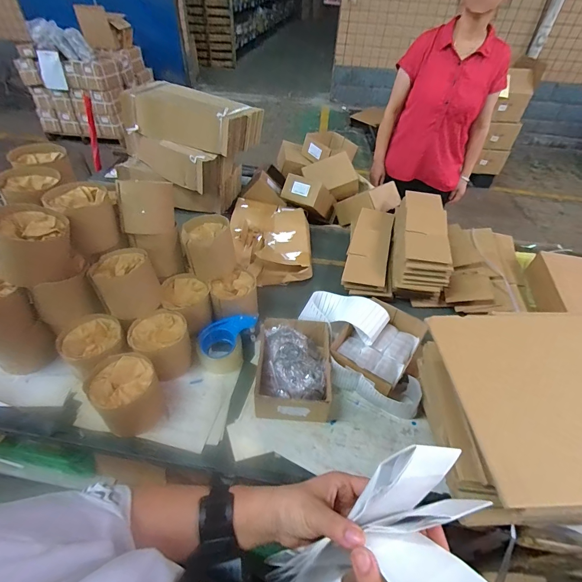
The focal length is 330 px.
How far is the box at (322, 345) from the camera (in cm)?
72.7
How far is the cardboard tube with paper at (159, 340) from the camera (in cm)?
74.9
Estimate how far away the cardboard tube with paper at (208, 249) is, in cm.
85.4
